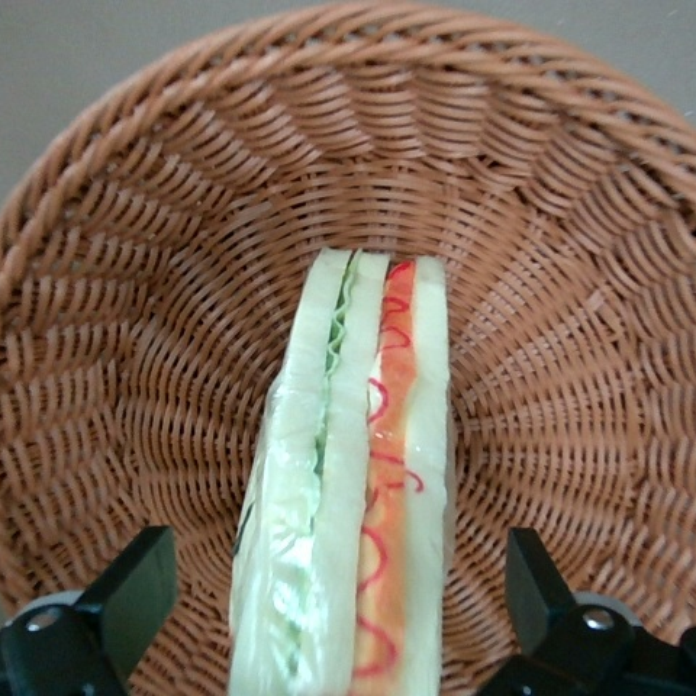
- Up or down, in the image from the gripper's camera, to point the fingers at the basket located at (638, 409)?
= up
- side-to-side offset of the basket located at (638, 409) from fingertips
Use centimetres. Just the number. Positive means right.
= +11.4
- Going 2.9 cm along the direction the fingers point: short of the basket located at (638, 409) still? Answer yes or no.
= yes
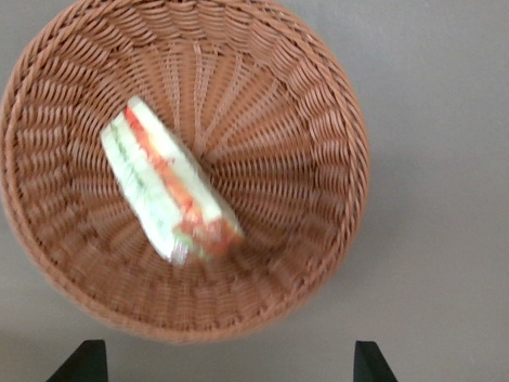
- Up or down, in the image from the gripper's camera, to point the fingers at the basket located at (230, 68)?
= up
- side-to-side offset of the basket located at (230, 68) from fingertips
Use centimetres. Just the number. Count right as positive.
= -1.6
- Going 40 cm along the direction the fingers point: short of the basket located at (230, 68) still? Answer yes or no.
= no
